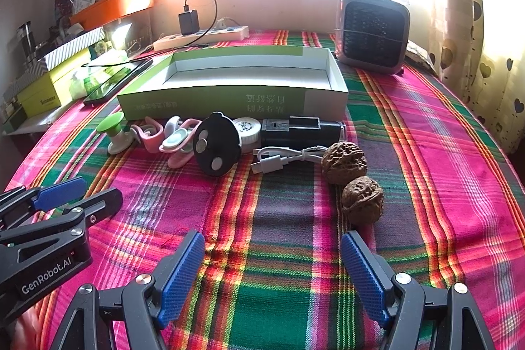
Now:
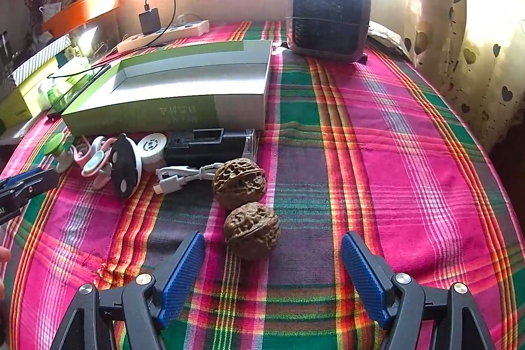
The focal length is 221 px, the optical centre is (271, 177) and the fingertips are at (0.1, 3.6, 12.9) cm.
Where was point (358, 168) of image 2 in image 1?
[420, 160]
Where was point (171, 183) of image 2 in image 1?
[273, 163]
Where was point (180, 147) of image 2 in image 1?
[279, 130]
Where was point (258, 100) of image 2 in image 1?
[343, 97]
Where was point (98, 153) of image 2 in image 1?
[179, 130]
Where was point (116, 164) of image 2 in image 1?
[205, 142]
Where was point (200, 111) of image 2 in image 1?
[287, 102]
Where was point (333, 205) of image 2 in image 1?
[409, 186]
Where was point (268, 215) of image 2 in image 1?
[378, 186]
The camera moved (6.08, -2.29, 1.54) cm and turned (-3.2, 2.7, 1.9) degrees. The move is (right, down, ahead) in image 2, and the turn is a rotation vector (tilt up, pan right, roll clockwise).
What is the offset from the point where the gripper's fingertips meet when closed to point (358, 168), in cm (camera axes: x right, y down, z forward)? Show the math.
In image 1: (420, 160)
Lens distortion: too large to triangulate
Estimated depth ~ 15.6 cm
Right of the camera ~ 6.5 cm
Down from the camera ~ -0.6 cm
Offset = (right, down, depth) - fingertips = (6.5, -0.6, 15.6) - (0.1, 3.6, 12.9) = (6.4, -4.2, 2.7) cm
Would closing now pinch that exact spot? no
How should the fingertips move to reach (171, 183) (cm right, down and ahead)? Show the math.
In image 1: (273, 163)
Lens distortion: too large to triangulate
Estimated depth ~ 13.7 cm
Right of the camera ~ -6.7 cm
Down from the camera ~ 0.5 cm
Offset = (right, down, depth) - fingertips = (-6.7, 0.5, 13.7) - (0.1, 3.6, 12.9) = (-6.8, -3.1, 0.8) cm
Would closing now pinch that exact spot? no
